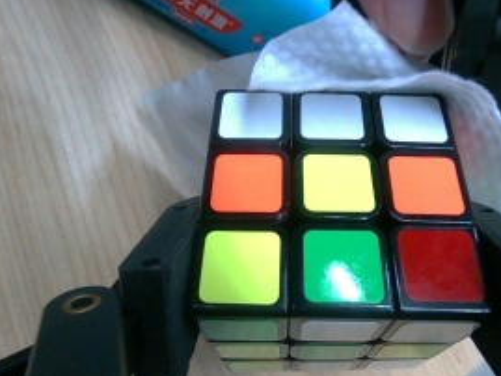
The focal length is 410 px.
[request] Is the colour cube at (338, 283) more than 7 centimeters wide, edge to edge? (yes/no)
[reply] No
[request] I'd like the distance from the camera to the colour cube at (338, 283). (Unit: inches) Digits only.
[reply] 3.0
